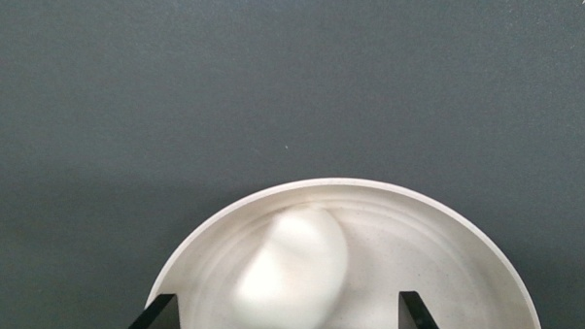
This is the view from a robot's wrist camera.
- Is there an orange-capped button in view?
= No.
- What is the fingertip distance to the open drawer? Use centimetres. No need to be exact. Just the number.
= No open drawer in view.
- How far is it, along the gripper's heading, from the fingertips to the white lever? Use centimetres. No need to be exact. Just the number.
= Not found.
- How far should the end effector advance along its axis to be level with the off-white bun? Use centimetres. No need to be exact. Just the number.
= 3
